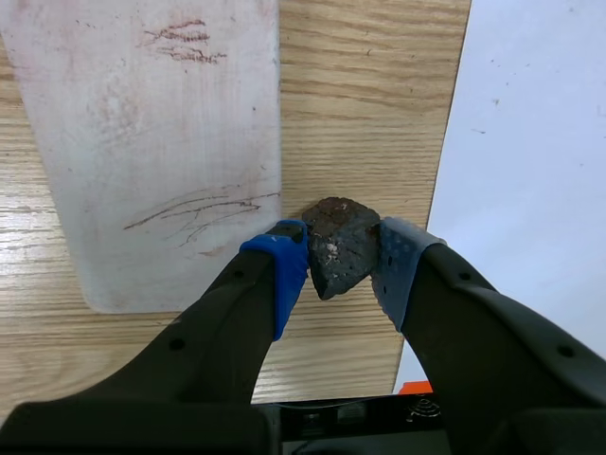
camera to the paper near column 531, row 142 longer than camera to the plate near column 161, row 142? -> Yes.
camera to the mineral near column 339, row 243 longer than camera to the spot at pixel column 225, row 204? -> Yes.
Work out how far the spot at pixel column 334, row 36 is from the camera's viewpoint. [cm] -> 9.8 cm, roughly.
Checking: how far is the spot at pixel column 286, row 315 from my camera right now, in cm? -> Somewhere near 12.5 cm.
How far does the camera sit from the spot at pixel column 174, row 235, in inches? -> Estimated at 4.1 in.
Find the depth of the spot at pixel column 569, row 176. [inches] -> 4.9 in or so.
